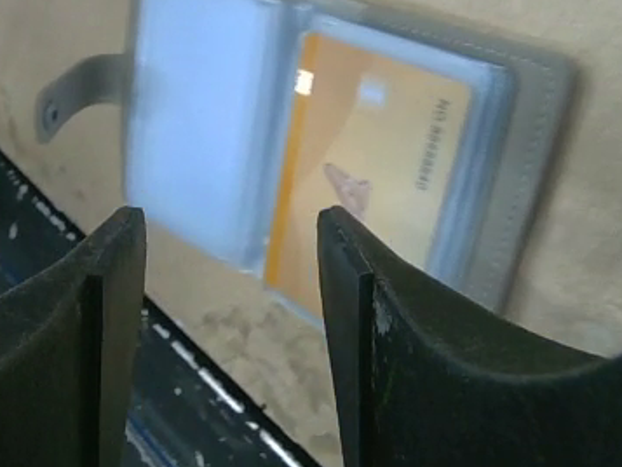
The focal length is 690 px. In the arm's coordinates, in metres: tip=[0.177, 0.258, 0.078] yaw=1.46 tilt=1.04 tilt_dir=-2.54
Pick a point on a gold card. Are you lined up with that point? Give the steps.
Gold card: at (377, 124)
Spot straight below the gripper: (385, 179)
Offset right in the picture ≈ -0.004 m
Offset up in the picture ≈ 0.015 m
Picture right, in the arm's axes = (cos(yaw), sin(yaw)) = (cos(1.46), sin(1.46)) = (0.111, 0.994)
Picture up, in the arm's axes = (-sin(yaw), cos(yaw)) = (-0.994, 0.111)
Move = offset right * picture right + offset up * picture up = -0.004 * (0.111, 0.994) + 0.015 * (-0.994, 0.111) = (-0.015, -0.002) m
Target = tip + move = (0.177, 0.258) + (-0.015, -0.002) = (0.162, 0.256) m
Length of the move = sqrt((-0.015)^2 + (-0.002)^2) = 0.015 m
Lined up (within 0.02 m)? 0.015 < 0.02, so yes
